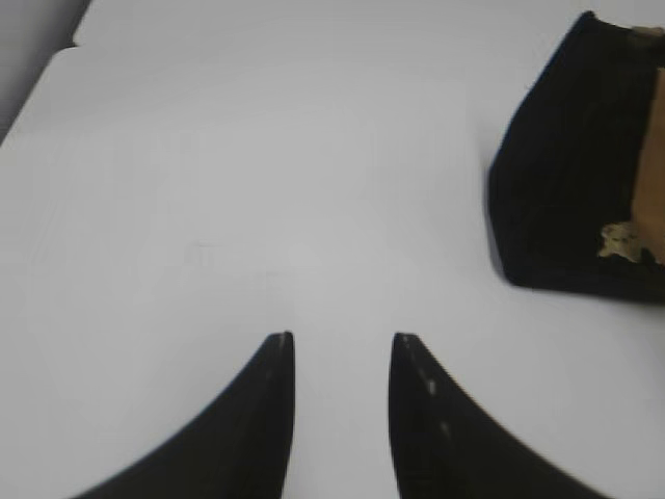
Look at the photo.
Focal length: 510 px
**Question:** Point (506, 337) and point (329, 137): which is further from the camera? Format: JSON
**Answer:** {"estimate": "point (329, 137)"}

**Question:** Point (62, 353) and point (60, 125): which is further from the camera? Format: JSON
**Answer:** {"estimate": "point (60, 125)"}

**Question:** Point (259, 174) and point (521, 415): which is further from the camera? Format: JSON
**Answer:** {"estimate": "point (259, 174)"}

